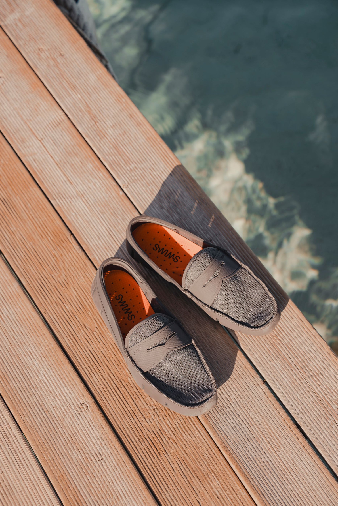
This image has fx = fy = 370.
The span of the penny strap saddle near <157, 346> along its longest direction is 0.088 m.
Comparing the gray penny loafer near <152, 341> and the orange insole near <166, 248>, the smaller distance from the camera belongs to the gray penny loafer.
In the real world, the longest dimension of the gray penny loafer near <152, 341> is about 0.276 m.
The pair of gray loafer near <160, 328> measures 0.270 m across.
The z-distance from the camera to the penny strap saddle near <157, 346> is 0.555 m.
